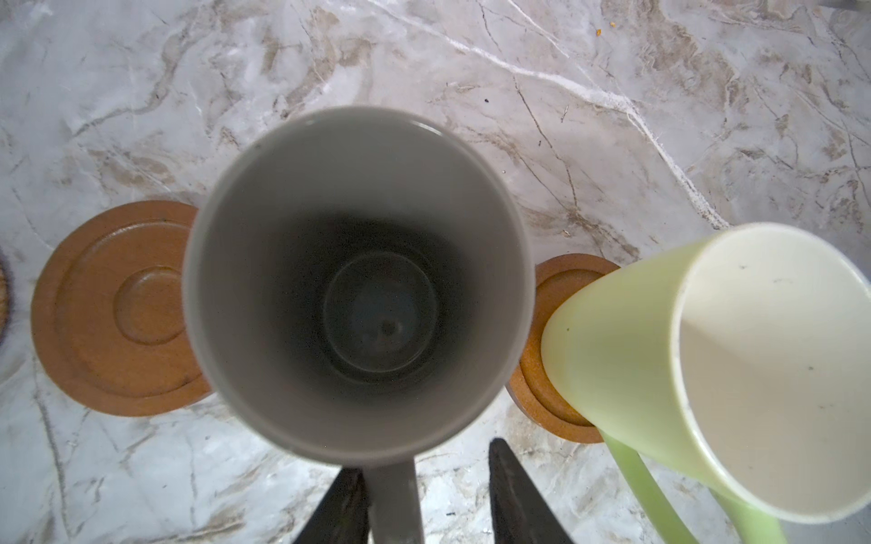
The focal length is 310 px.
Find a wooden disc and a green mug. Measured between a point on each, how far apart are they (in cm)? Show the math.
Wooden disc: at (107, 318), depth ≈ 16.2 cm
Green mug: at (706, 352), depth ≈ 14.5 cm
Offset across the image ≈ 30.3 cm
Depth offset = 16.2 - 14.5 = 1.7 cm
Total distance = √(offset across the image² + depth offset²) = √(30.3² + 1.7²) = 30.3 cm
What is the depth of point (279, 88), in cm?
20.2
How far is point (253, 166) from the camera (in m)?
0.073
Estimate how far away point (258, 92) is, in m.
0.199
